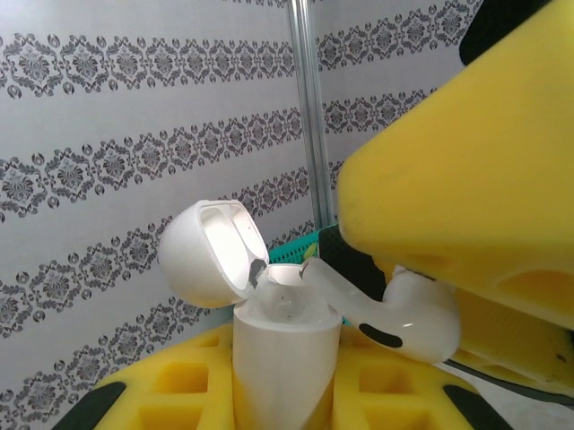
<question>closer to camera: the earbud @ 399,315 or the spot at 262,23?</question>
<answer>The earbud @ 399,315.</answer>
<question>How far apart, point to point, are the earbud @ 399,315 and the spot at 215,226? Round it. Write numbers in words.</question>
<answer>Four centimetres.</answer>
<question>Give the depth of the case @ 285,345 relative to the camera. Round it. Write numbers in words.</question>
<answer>Six centimetres.</answer>
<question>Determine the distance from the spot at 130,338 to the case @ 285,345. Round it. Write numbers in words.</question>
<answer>Fifty-six centimetres.</answer>
